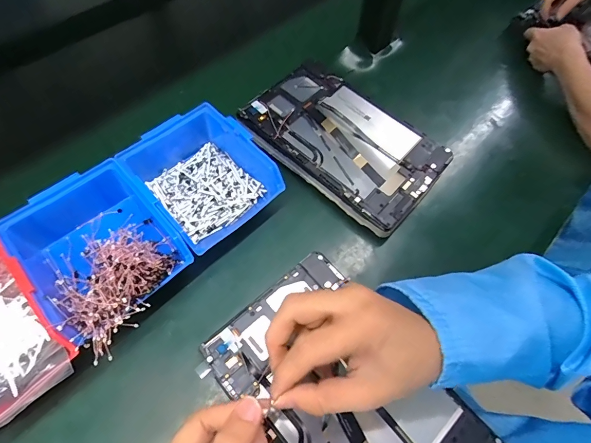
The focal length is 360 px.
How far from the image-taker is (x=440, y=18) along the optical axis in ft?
2.87

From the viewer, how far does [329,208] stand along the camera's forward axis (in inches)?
16.92

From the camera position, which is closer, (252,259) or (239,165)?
(252,259)

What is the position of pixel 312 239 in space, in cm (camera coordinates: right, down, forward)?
(1.9, 2.1, 40.9)

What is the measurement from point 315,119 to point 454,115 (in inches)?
8.03

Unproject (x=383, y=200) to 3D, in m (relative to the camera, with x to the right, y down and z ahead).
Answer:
(0.101, -0.024, 0.410)

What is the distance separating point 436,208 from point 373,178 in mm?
98

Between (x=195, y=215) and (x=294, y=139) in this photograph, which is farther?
(x=294, y=139)

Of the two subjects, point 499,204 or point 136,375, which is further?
point 499,204

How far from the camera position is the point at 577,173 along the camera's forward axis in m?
0.50

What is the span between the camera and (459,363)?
257mm

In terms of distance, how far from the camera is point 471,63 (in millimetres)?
697

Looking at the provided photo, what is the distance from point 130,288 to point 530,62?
0.67m

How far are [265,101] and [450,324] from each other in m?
0.35

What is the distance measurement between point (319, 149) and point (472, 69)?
1.486 ft

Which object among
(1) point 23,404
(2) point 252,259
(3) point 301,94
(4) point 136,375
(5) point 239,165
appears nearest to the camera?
(1) point 23,404

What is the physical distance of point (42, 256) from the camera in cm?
36.4

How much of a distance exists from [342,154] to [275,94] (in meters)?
0.13

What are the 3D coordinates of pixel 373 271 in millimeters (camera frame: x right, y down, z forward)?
(87, 55, 399)

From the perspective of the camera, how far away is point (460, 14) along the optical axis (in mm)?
805

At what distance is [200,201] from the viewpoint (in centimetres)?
41.1

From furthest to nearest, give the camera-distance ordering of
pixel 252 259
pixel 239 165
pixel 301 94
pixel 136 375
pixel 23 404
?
pixel 301 94, pixel 239 165, pixel 252 259, pixel 136 375, pixel 23 404

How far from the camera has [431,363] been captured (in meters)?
0.25
